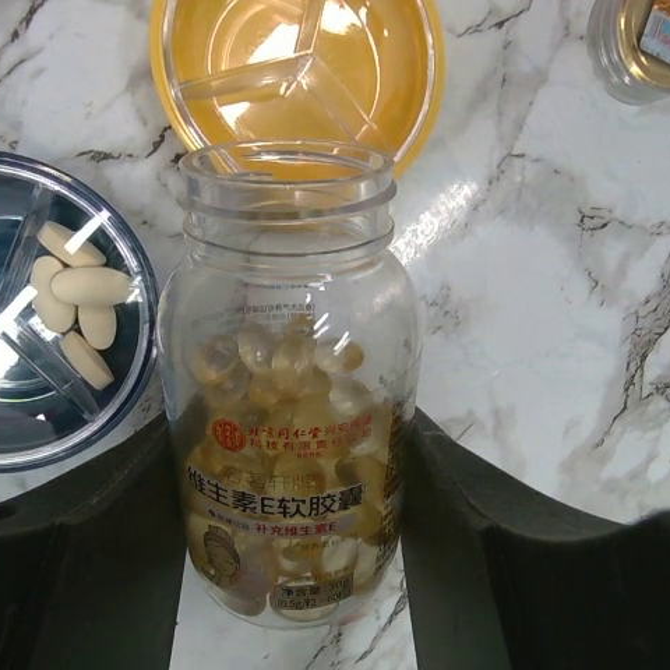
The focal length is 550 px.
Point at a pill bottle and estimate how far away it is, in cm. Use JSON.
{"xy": [291, 341], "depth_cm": 8.9}
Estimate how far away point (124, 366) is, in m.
0.138
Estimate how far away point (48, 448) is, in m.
0.132
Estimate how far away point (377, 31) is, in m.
0.144
